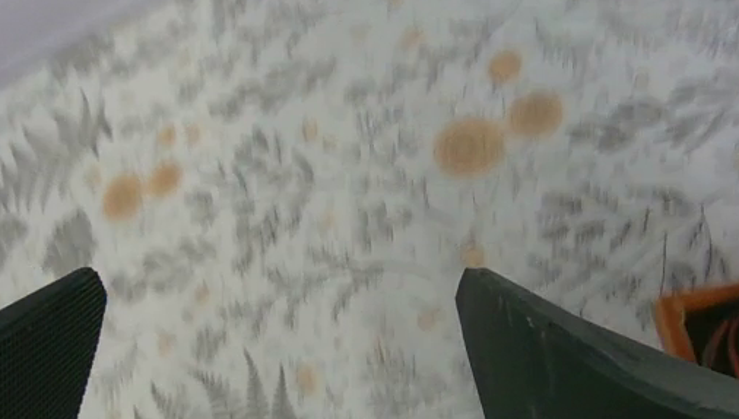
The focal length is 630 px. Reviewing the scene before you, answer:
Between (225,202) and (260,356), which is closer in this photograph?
(260,356)

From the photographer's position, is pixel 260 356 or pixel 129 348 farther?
pixel 129 348

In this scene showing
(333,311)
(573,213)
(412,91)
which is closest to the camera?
(573,213)

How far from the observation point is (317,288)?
38.2 cm

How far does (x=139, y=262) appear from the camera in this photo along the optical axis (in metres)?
0.441

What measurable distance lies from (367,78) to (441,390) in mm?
207

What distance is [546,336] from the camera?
4.20 inches

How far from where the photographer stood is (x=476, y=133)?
0.382 m

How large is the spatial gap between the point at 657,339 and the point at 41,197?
0.461m

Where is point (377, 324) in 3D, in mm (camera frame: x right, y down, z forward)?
(3, 65, 360)

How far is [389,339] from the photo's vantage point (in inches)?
13.99

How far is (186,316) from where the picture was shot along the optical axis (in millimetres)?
409

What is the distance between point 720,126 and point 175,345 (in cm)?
33.4

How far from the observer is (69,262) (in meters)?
0.467

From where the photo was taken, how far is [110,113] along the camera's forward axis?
513 millimetres

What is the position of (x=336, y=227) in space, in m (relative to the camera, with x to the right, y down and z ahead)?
(-0.021, 0.011, 0.393)

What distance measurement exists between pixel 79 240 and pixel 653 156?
0.397 m

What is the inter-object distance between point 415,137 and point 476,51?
0.217 ft

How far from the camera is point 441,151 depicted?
386 millimetres

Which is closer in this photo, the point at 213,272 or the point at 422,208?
the point at 422,208

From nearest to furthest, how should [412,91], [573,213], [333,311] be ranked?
[573,213]
[333,311]
[412,91]

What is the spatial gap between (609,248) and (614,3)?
0.147m

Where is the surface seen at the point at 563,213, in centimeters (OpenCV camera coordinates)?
(10.0, 0.2, 34.7)
